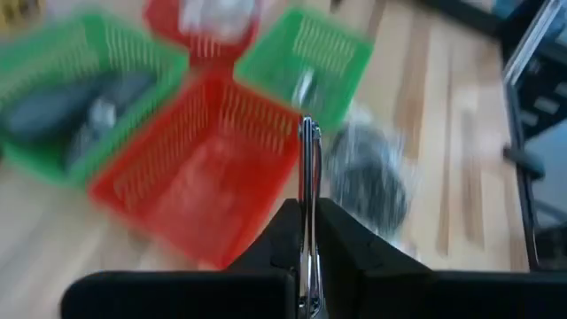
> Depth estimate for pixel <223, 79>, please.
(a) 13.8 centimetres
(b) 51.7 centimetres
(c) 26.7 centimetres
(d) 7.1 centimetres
(c)
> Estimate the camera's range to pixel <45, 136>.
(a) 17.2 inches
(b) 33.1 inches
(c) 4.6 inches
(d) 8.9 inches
(d)
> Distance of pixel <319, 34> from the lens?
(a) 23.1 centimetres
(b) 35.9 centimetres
(b)
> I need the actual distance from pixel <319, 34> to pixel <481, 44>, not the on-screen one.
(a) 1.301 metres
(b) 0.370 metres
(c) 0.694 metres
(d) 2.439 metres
(b)
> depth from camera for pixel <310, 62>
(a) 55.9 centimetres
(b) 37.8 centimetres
(b)
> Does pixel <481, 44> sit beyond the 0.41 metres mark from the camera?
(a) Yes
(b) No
(a)
